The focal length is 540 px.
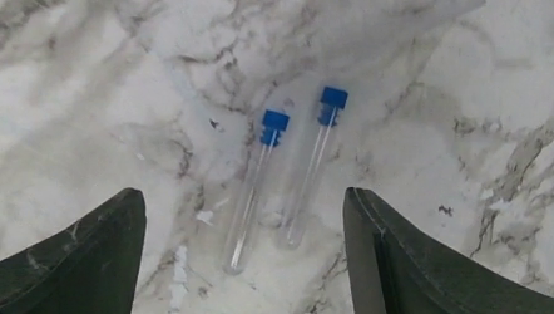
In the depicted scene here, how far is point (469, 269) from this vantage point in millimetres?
93

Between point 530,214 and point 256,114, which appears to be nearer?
point 256,114

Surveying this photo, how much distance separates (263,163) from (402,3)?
0.11 m

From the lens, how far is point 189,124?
268mm

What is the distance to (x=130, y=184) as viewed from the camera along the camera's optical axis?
265mm

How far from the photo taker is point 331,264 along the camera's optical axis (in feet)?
0.95

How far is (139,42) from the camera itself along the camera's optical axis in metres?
0.26

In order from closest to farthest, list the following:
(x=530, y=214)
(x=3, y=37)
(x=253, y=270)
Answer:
(x=3, y=37), (x=253, y=270), (x=530, y=214)

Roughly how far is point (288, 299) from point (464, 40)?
168 mm

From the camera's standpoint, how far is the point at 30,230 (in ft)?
0.84

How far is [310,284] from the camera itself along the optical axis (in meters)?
0.29

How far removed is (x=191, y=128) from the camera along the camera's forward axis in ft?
0.88

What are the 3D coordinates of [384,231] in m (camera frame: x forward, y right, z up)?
(0.109, 0.021, -0.015)

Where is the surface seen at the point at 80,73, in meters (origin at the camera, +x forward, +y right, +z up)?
(0.255, -0.093, 0.040)

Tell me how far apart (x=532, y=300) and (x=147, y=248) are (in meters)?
0.22

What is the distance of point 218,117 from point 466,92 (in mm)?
137

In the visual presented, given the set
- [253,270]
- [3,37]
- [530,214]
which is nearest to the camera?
[3,37]

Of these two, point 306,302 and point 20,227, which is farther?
point 306,302

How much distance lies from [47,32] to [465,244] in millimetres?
245

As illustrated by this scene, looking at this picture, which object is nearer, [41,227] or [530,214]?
[41,227]

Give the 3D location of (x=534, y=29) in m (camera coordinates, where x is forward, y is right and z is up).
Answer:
(0.303, 0.145, 0.072)

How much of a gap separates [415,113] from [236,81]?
0.10 meters

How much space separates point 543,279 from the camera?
319 millimetres
